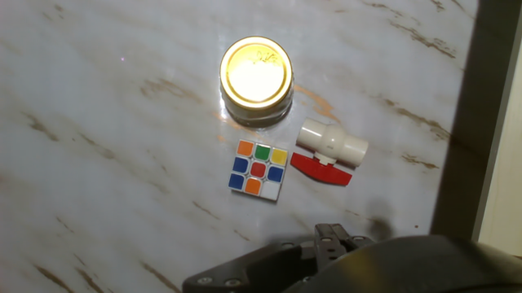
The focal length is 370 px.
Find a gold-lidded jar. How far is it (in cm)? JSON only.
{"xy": [256, 74], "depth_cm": 35.9}
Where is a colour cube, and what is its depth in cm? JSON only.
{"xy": [259, 161], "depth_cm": 38.7}
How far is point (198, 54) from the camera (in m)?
0.447
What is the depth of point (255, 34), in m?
0.448
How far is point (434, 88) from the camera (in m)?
0.446
